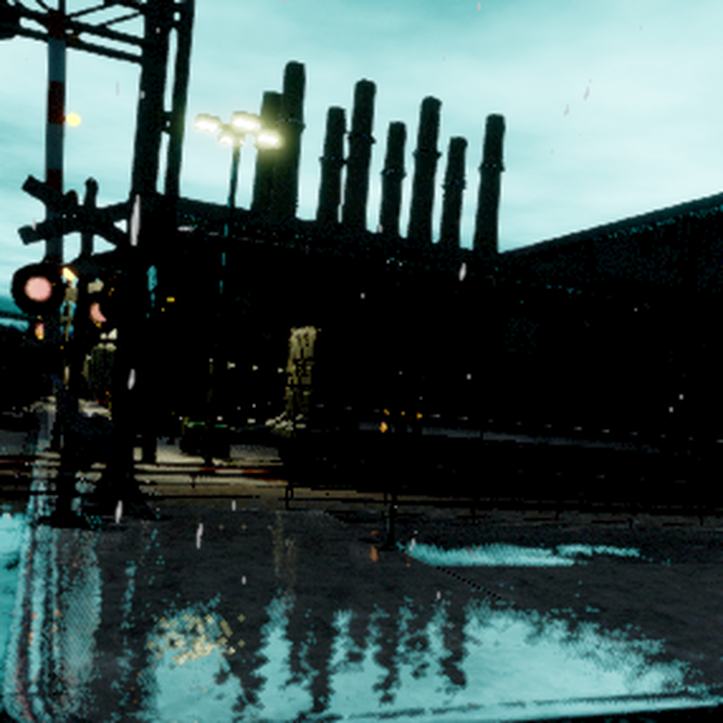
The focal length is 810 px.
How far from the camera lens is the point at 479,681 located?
6478 millimetres

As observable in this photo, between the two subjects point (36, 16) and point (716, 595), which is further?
point (36, 16)

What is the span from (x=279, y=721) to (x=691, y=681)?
12.6 ft

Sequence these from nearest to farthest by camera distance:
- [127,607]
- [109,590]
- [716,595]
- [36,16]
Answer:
[127,607] → [109,590] → [716,595] → [36,16]

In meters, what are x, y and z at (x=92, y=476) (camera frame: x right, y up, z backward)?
(-6.09, -2.72, -18.50)

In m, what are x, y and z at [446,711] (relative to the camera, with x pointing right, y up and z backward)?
(0.62, -2.56, -5.69)

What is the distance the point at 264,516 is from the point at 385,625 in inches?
271

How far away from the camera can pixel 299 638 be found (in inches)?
287

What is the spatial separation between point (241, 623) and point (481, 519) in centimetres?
1019

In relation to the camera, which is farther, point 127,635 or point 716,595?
point 716,595

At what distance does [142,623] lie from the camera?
7392 mm

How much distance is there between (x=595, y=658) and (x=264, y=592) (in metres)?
3.63

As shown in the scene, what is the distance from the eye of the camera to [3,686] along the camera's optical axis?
5594mm

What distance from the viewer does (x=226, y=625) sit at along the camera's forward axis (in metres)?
7.52

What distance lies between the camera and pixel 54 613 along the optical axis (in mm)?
7497

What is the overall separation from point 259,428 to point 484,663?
94.9ft

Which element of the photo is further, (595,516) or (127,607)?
(595,516)

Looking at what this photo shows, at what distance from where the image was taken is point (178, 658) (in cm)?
648

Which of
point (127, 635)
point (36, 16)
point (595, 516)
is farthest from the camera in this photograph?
point (595, 516)

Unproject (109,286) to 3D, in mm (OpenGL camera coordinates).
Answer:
(-3710, 1036, -12259)

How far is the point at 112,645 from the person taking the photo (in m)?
6.68

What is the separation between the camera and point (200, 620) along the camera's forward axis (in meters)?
7.62

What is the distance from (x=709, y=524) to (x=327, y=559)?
12.6 meters
